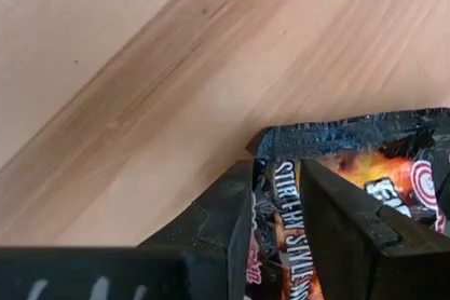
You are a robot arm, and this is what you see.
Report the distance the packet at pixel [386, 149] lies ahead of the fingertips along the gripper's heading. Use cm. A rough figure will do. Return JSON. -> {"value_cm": 4}
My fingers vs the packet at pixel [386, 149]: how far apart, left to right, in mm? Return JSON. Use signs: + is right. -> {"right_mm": 51}
